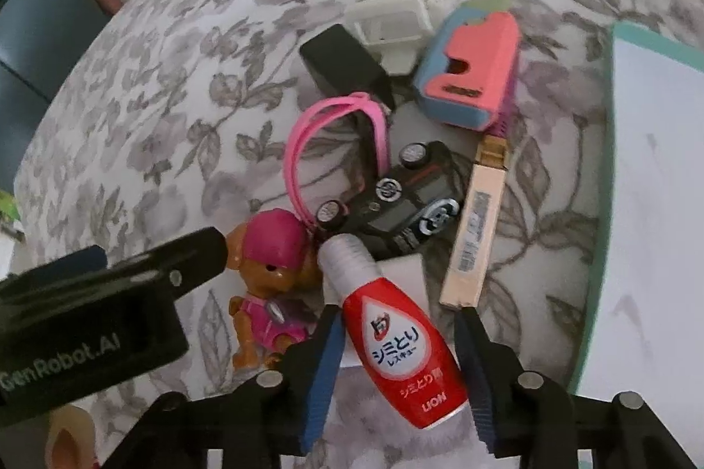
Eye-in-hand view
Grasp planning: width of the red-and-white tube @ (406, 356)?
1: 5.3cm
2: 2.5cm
2
